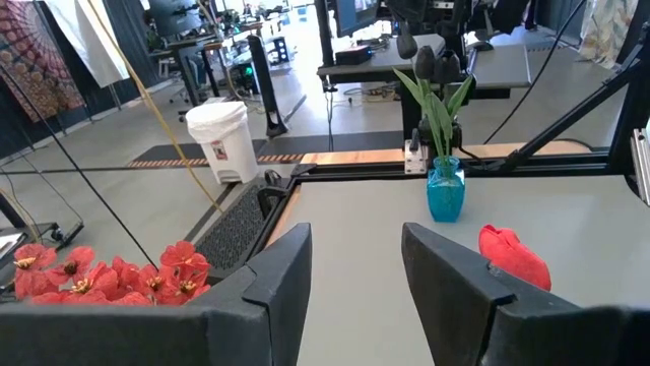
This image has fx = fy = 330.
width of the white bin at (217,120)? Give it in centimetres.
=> Probably around 36.8 centimetres.
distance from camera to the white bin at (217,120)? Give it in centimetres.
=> 232.7 centimetres.
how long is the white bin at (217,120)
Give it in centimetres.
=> Roughly 61.0 centimetres.
